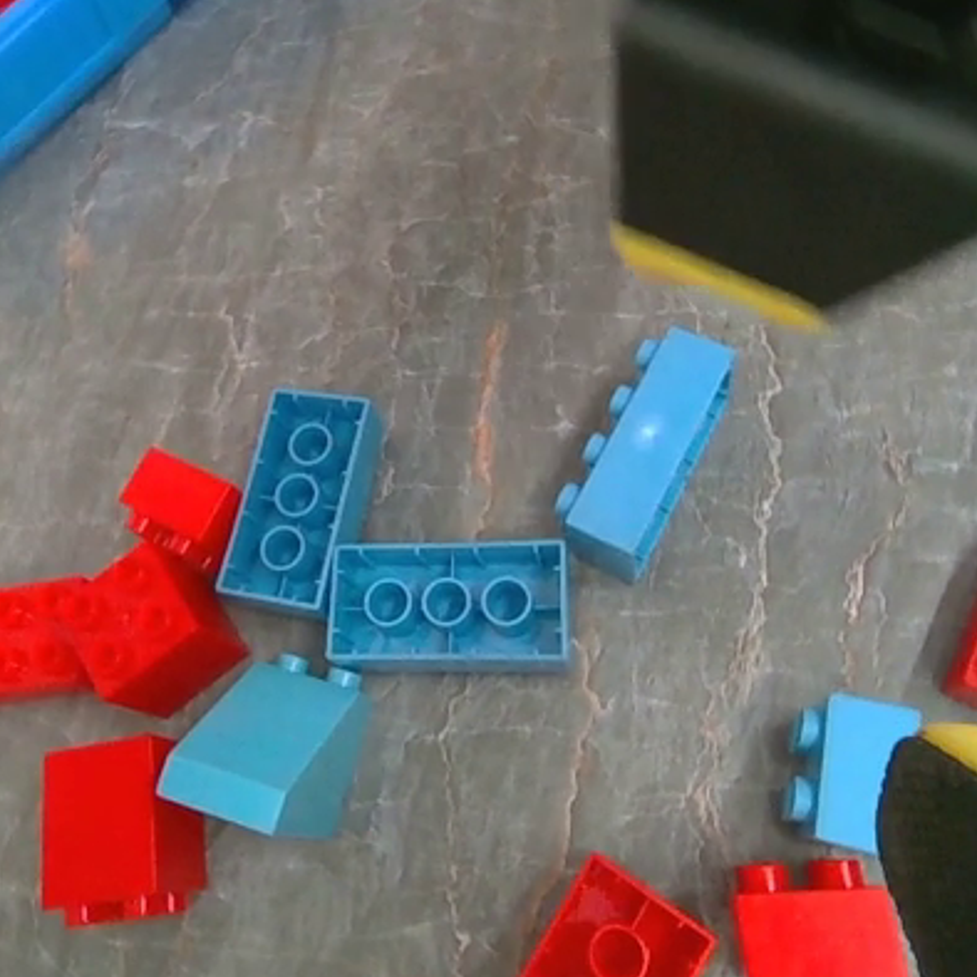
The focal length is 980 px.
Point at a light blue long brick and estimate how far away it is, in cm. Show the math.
Location: (650, 450)
Edges: (591, 559), (700, 336)
Apparent size = √((700 - 591)² + (559 - 336)²) = 248 px
True size ≈ 6.7 cm
Depth = focal length · true size / apparent size = 980 · 6.7 / 248 = 26.5 cm
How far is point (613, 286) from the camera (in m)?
0.31
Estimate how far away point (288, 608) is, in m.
0.27
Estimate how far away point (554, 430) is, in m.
0.29
